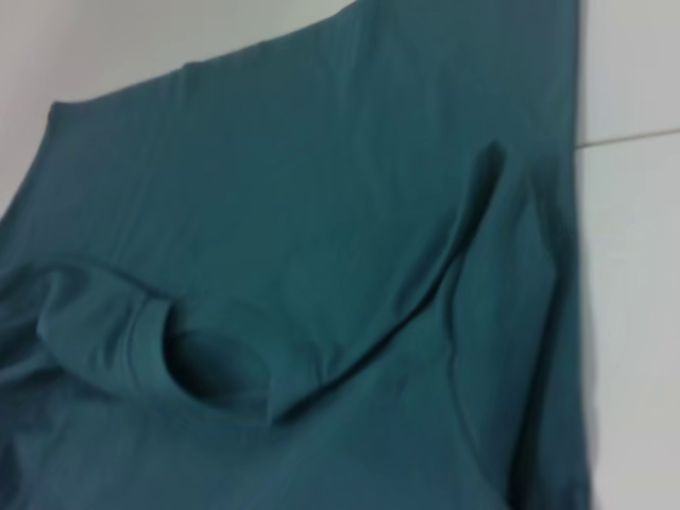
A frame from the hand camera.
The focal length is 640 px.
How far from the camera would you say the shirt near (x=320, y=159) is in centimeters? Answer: 45.4 centimetres
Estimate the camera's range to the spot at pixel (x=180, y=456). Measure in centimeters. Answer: 37.2 centimetres
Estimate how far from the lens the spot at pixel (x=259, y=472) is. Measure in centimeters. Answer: 34.0 centimetres
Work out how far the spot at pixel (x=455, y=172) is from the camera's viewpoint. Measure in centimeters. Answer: 38.9 centimetres
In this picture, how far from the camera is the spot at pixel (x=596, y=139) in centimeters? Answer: 35.6 centimetres
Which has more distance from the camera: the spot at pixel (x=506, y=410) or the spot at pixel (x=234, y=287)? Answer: the spot at pixel (x=234, y=287)
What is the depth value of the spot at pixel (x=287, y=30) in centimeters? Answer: 56.7 centimetres
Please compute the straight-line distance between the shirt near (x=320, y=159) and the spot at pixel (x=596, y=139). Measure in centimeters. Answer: 18.4 centimetres
